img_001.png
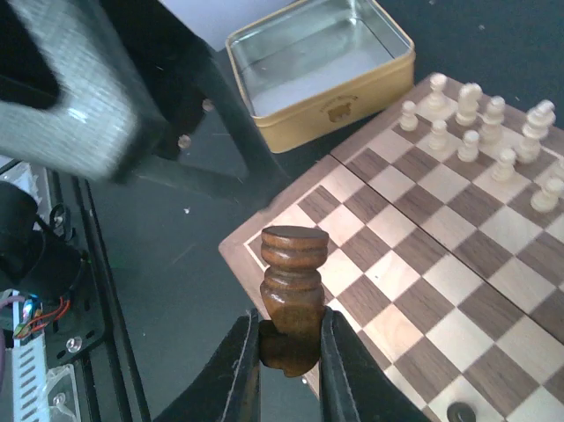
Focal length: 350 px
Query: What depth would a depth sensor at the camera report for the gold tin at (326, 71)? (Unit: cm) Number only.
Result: 44.2
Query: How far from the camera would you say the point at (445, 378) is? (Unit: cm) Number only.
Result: 22.0
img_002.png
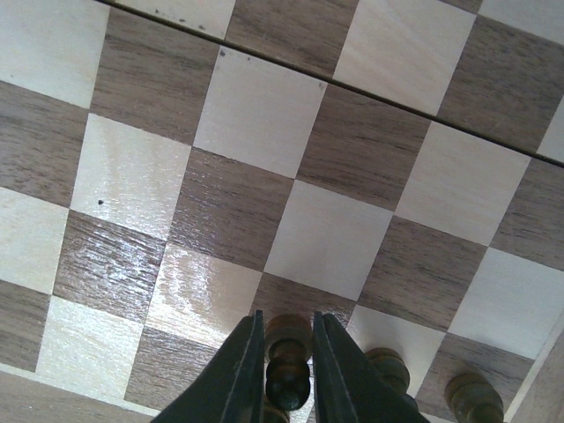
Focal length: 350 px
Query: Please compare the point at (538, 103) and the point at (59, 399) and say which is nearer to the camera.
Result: point at (538, 103)
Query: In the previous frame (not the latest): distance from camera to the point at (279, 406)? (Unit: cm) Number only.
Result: 26.6
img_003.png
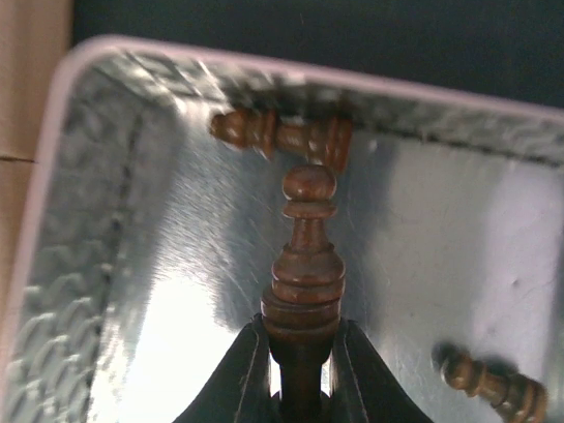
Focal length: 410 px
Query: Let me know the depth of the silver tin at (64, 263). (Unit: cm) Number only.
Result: 10.3
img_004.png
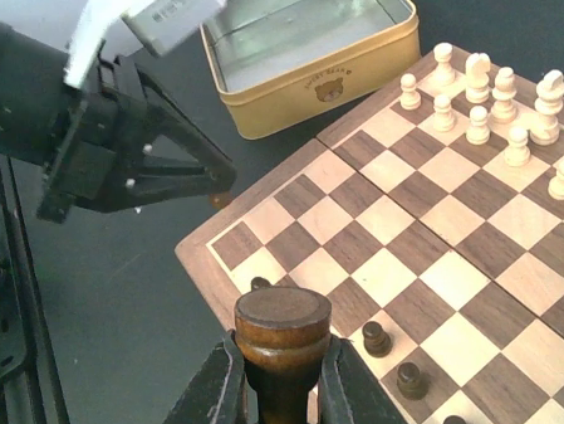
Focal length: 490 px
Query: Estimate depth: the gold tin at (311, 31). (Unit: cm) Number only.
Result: 52.3
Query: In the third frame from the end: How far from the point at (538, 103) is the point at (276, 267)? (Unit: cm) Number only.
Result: 8.6
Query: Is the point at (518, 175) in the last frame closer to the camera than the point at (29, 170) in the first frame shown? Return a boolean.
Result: true
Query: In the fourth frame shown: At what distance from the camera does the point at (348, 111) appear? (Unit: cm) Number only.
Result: 40.2
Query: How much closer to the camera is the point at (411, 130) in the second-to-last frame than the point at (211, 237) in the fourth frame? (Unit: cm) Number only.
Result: 25.0
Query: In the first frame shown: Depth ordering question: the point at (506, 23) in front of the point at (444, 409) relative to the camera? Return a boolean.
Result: false
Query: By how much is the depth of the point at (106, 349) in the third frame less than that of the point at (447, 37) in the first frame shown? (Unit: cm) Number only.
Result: 27.1
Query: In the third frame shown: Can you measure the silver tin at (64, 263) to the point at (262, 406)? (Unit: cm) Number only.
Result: 6.1
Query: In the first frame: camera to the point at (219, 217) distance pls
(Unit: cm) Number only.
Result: 37.8
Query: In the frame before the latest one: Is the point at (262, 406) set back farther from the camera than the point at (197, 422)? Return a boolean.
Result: true
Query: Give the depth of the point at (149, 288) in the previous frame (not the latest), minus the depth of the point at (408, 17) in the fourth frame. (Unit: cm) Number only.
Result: -26.4
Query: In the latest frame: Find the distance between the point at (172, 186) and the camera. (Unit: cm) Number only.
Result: 26.4
